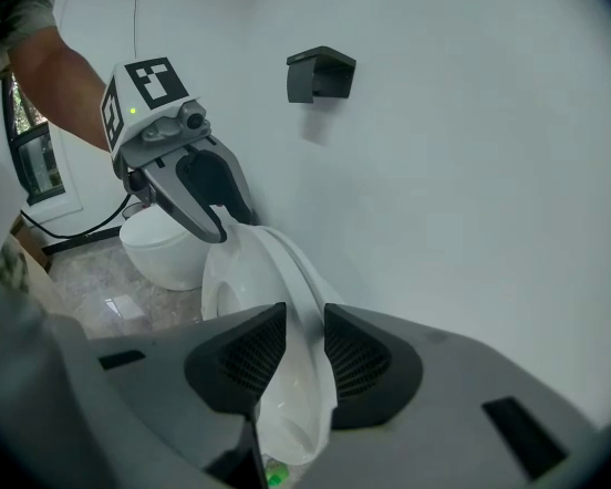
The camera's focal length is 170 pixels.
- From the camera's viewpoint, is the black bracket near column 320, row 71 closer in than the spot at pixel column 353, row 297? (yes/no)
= yes
